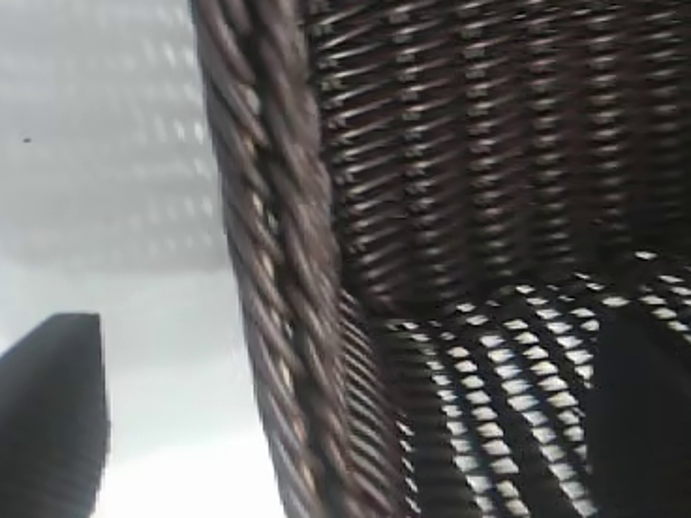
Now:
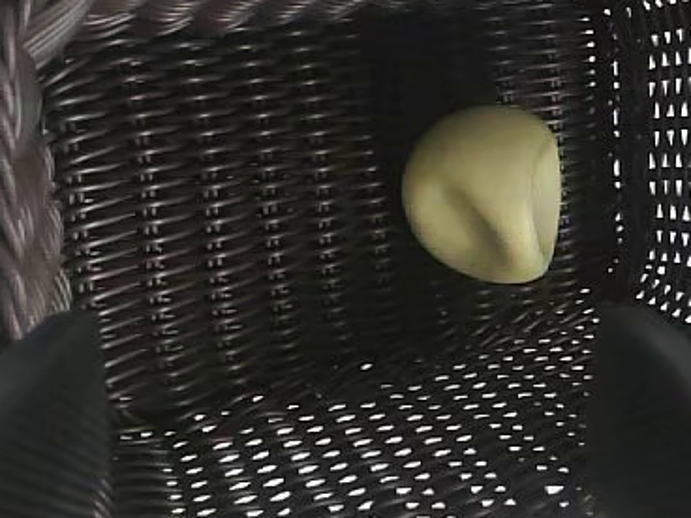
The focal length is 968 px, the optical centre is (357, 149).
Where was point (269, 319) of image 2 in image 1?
[536, 205]
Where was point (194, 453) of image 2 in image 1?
[463, 348]
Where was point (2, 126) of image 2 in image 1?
[278, 38]
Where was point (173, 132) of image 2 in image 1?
[432, 2]
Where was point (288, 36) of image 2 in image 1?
out of view
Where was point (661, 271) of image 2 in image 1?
out of view
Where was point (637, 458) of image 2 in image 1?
on the gripper
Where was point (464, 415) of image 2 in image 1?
out of view
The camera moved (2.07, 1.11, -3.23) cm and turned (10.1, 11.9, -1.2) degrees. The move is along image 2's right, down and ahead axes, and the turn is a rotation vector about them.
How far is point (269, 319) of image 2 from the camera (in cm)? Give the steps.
Match in image 1: (536, 205)
Lens distortion: small
With the camera's turn undone = (536, 205) rotated by (-10.1, -11.9, 1.2) degrees = (331, 380)
Parallax in x = 331 - 269 = 62 px
Pixels from centre = 331 - 357 = -26 px
Depth = (focal length × move right - pixels from centre × move ahead) / parallax = (968 × 2.07 - (-26) × (-3.23)) / 62 = (2003.76 - 83.98) / 62 = 1919.78 / 62 = 31.0 cm
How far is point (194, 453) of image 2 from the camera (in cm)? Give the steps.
Match in image 1: (463, 348)
Lens distortion: small
With the camera's turn undone = (463, 348) rotated by (-10.1, -11.9, 1.2) degrees = (255, 535)
Parallax in y = 535 - 453 = 82 px
Pixels from centre = 535 - 149 = 386 px
Depth = (focal length × move down - pixels from centre × move ahead) / parallax = (968 × 1.11 - 386 × (-3.23)) / 82 = (1074.48 - (-1246.78)) / 82 = 2321.26 / 82 = 28.3 cm
